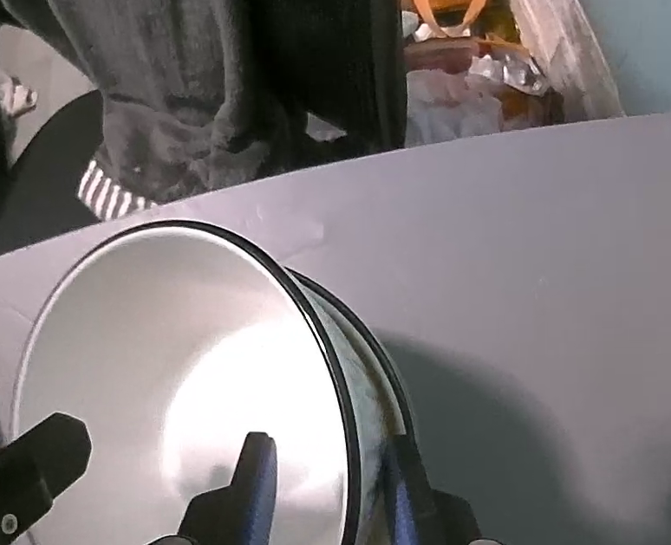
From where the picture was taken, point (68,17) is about 35.2 centimeters away.
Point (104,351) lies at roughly 14.6 centimeters from the camera.
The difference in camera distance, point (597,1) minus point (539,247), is 25.3 centimeters.
